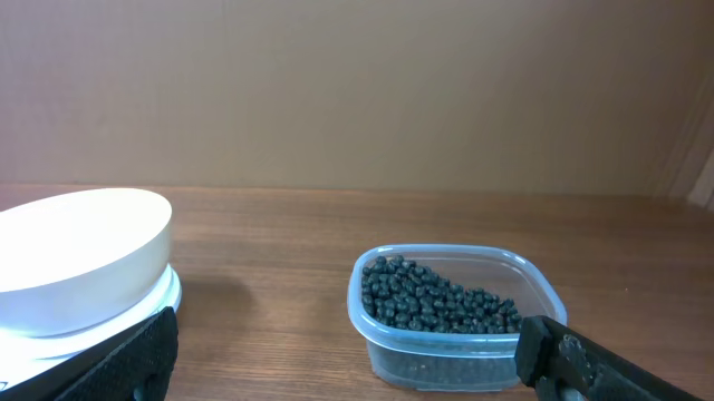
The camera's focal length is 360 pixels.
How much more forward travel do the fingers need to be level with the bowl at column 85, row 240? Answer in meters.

0.249 metres

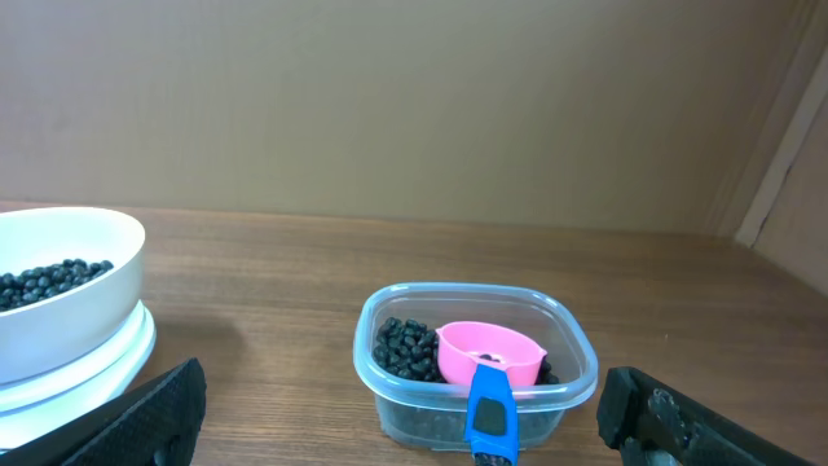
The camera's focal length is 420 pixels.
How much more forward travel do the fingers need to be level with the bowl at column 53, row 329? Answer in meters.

0.132 metres

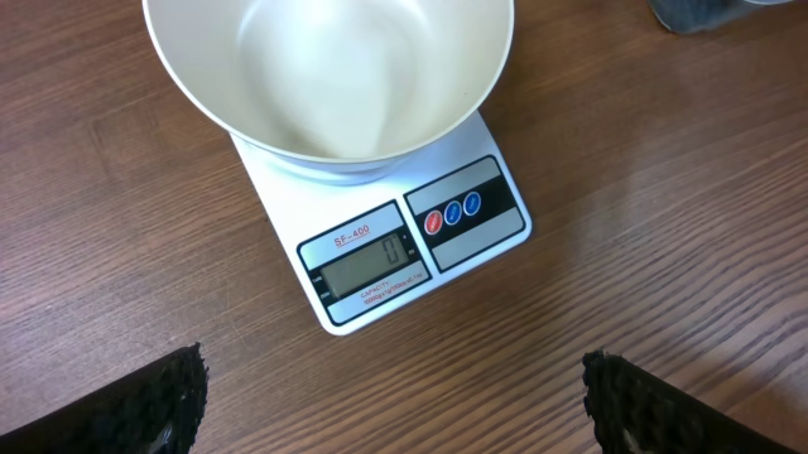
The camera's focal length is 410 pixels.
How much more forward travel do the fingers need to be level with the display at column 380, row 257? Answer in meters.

0.150 metres

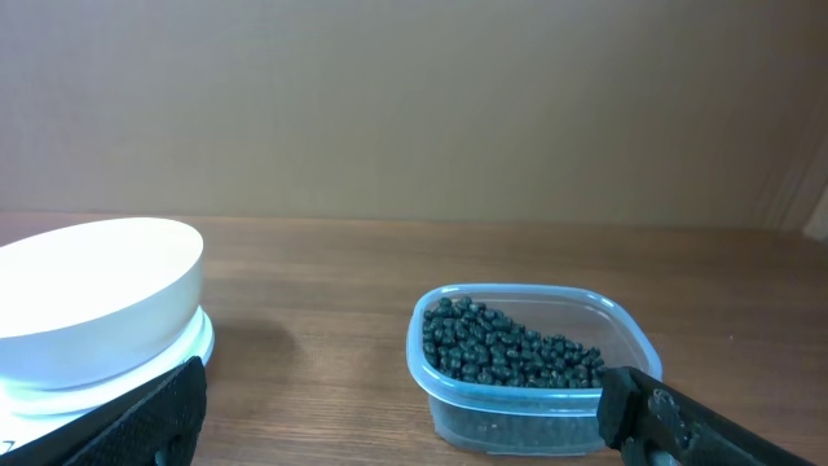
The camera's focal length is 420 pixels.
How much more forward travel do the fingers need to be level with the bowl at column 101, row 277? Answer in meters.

0.250 metres

